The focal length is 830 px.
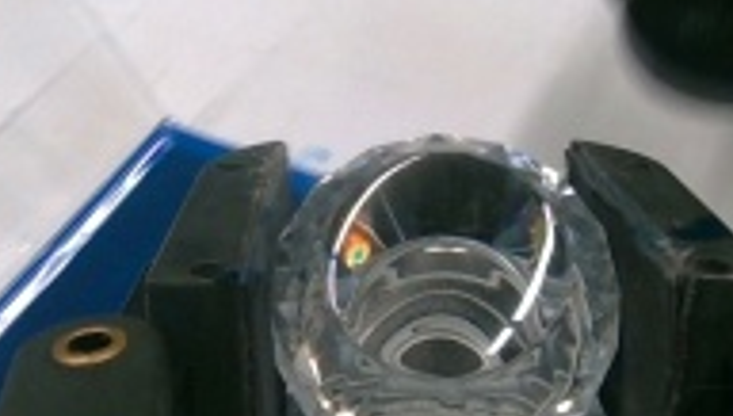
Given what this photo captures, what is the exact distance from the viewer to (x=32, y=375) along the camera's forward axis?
0.072 meters

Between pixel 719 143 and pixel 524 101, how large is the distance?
73 mm

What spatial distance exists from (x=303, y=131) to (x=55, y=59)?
9.1cm

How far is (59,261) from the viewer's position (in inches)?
10.37

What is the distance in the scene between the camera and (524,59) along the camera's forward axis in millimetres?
338

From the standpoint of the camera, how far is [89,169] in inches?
12.35

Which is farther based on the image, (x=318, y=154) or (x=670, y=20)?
(x=318, y=154)

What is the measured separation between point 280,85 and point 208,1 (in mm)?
71

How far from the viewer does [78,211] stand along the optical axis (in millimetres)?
276

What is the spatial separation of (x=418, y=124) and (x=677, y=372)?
0.797 feet

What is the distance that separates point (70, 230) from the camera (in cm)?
27.1

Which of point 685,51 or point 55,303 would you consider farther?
point 55,303

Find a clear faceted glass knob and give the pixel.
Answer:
[444, 311]

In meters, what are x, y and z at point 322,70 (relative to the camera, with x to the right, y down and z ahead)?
(-0.018, -0.055, 0.342)

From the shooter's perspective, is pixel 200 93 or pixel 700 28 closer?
pixel 700 28

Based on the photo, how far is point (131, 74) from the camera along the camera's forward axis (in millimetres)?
337

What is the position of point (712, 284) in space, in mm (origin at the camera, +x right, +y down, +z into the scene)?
(32, 7, 76)

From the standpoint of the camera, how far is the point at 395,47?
0.348m
